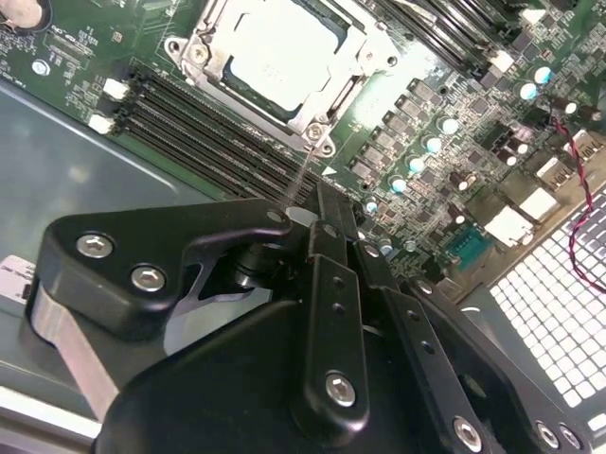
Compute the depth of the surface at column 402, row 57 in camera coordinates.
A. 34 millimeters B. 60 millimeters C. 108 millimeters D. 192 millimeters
D
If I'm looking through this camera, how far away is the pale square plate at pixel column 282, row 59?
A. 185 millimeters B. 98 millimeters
A
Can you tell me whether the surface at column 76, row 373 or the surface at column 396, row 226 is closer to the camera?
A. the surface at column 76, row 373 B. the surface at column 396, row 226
A
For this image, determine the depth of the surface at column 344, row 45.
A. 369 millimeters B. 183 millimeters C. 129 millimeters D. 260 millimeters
B
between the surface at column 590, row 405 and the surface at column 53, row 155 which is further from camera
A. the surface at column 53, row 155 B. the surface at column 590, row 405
A
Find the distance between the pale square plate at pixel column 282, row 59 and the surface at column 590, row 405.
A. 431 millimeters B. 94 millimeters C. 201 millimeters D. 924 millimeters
C
